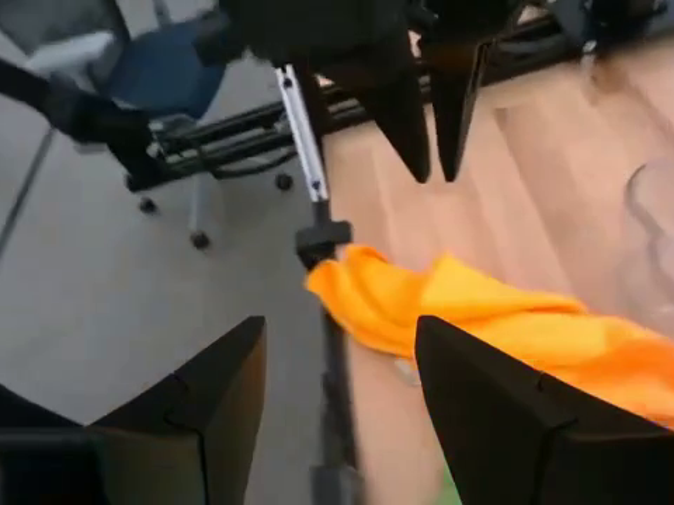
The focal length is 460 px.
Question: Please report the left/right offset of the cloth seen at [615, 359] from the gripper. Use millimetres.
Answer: 205 millimeters right

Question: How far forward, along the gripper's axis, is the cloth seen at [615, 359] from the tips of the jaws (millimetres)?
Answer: 172 millimeters

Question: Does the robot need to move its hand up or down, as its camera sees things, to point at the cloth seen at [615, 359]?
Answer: down

